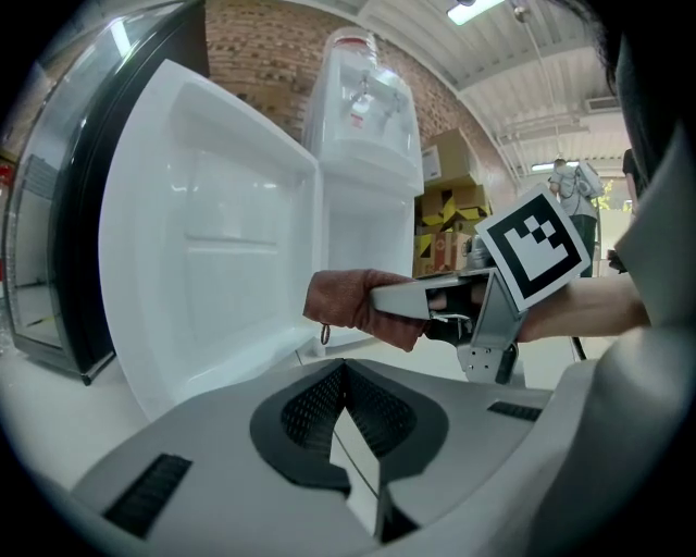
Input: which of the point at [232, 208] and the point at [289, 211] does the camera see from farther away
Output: The point at [289, 211].
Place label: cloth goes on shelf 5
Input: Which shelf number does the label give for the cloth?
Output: Shelf 5
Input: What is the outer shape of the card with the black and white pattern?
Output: A square
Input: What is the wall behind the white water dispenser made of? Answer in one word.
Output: Brick
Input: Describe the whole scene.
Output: A wide-angle camera looks over a grey gripper with black jaws in an indoor room with a brick wall. A white appliance with its door open stands ahead, and another gripping device beside it holds a reddish-brown cloth item. Cardboard boxes are stacked behind, and a person stands in the background on the right.
